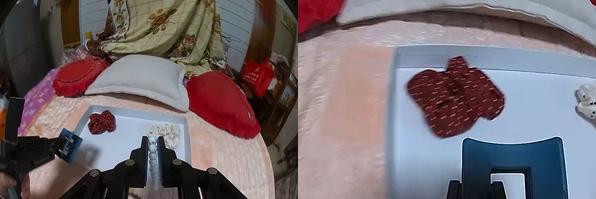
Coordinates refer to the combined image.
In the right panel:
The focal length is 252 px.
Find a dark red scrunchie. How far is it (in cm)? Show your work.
Position in the image: (455, 96)
Opposite edges: (421, 111), (490, 80)
Size in the image = sqrt((490 - 421)^2 + (111 - 80)^2) = 76 px
Physical size ≈ 7.5 cm
Distance = focal length * physical size / size in the image = 252 * 7.5 / 76 = 24.9 cm
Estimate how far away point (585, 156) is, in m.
0.262
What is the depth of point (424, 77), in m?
0.243
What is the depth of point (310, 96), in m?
0.230
